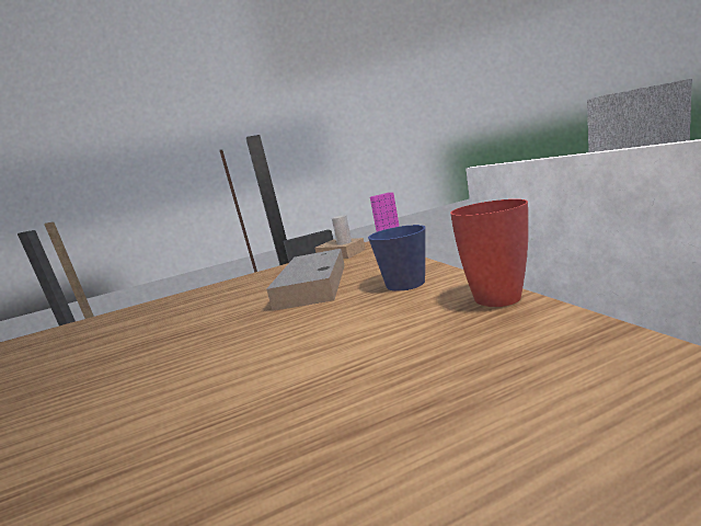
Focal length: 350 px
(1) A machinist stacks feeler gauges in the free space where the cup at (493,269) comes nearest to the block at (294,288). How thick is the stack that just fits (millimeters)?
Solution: Roughly 188 mm.
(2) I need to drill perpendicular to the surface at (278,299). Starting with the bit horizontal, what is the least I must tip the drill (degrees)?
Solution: Roughly 0°.
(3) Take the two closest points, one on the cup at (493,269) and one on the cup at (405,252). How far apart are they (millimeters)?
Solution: Roughly 64 mm.
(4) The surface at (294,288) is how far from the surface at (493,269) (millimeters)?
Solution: Roughly 277 mm.
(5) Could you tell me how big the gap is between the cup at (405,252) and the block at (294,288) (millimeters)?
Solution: Roughly 71 mm.
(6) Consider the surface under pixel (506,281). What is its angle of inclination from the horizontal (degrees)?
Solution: Roughly 79°.
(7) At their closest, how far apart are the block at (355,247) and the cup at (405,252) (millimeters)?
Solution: Roughly 204 mm.
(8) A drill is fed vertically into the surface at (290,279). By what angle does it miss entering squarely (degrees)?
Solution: Roughly 1°.
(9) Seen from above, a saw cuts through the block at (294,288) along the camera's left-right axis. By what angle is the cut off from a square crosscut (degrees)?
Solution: Roughly 7°.
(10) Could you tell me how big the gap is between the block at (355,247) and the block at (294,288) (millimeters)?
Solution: Roughly 52 mm.
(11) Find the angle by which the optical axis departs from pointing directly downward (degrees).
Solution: Roughly 76°.
